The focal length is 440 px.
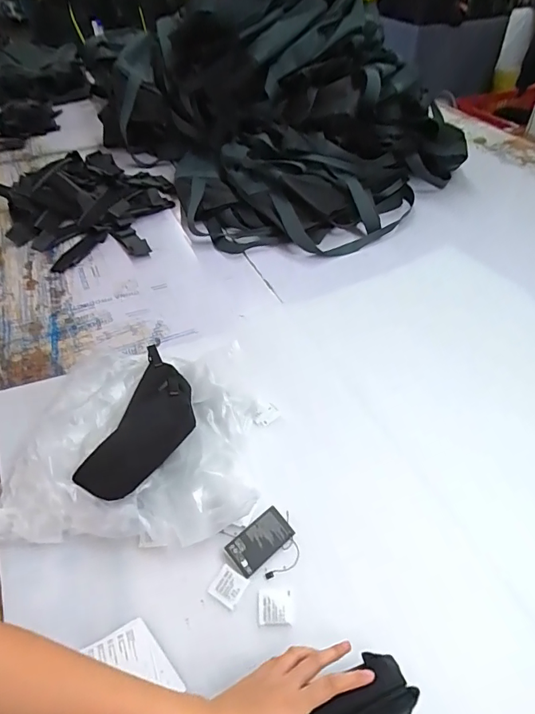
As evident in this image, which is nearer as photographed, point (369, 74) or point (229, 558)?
point (229, 558)

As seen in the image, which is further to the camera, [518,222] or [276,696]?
[518,222]

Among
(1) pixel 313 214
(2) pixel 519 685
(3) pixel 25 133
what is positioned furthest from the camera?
(3) pixel 25 133

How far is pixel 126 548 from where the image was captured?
582 mm

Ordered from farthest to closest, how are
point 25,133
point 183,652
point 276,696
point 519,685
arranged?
1. point 25,133
2. point 519,685
3. point 183,652
4. point 276,696

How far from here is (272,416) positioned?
0.744m

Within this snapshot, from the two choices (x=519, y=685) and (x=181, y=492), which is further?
(x=519, y=685)

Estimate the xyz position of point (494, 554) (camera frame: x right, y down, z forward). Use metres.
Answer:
(0.392, 0.341, 0.751)

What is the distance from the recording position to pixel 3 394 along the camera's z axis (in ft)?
2.613

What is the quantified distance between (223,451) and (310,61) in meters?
1.310

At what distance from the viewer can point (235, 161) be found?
126.4 cm

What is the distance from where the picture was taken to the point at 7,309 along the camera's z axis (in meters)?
0.961

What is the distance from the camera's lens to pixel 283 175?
3.948 feet

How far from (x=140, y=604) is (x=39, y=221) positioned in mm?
1070

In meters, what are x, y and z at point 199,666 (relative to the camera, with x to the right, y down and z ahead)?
(-0.079, 0.360, 0.507)

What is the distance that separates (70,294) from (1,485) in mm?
478

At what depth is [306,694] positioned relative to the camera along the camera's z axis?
0.403m

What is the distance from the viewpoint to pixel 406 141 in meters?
1.325

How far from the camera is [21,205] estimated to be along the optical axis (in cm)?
121.1

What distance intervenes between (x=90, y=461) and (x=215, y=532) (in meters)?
0.202

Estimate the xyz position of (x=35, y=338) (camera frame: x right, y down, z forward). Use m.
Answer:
(-0.473, -0.038, 0.889)

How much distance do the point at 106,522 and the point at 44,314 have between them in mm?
538

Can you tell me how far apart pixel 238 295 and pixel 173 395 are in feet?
1.240
